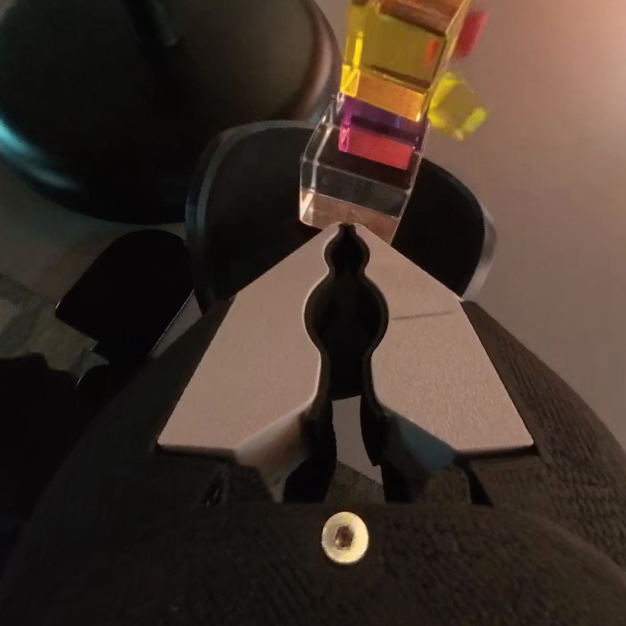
Q1. hey which is further back, the spot at pixel (77,245) or the spot at pixel (223,397)
A1. The spot at pixel (77,245).

Q2. Please identify which of the spot at pixel (445,449) and the spot at pixel (613,60) is nearest the camera.
A2. The spot at pixel (445,449).

Q3. whats closer to the camera the spot at pixel (402,345) or the spot at pixel (302,16)
A3. The spot at pixel (402,345).

